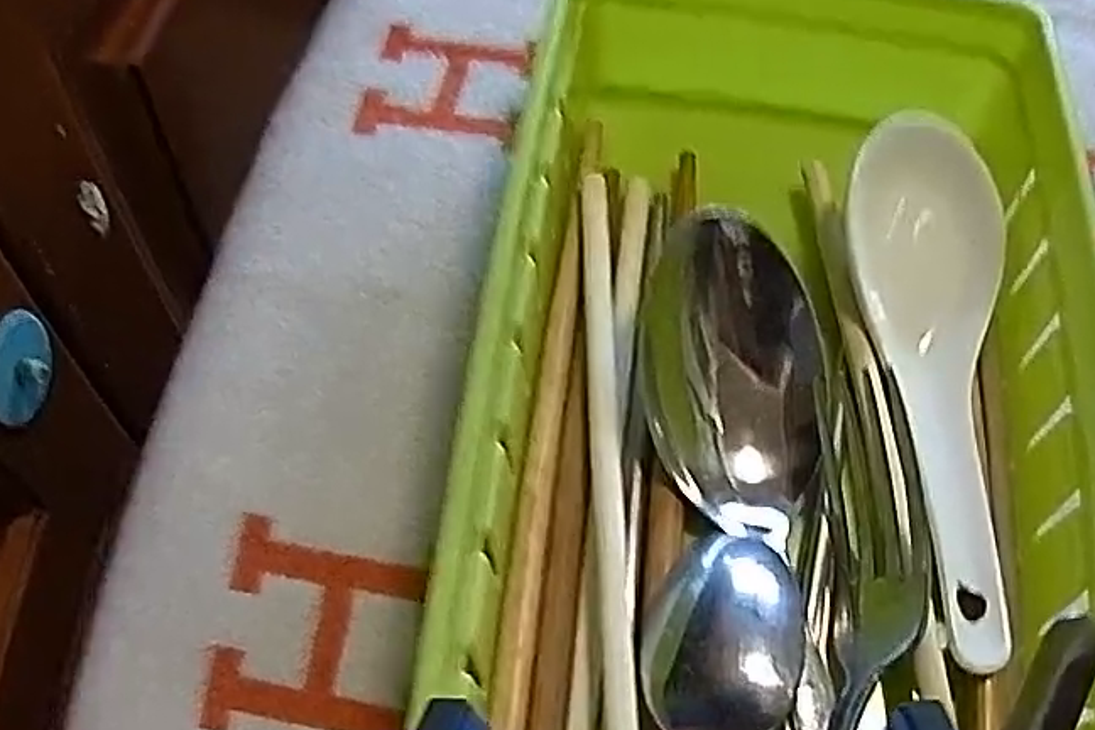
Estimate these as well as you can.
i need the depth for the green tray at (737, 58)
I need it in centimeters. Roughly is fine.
That's 25 centimeters.

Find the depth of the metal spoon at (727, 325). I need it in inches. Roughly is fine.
Its depth is about 8 inches.

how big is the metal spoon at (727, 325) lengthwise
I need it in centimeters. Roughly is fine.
Best guess, 6 centimeters.

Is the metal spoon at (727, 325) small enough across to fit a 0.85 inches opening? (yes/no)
No.

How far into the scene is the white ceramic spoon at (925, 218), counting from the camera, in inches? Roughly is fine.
Close to 9 inches.

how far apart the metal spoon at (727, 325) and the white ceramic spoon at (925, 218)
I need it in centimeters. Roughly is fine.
That's roughly 6 centimeters.

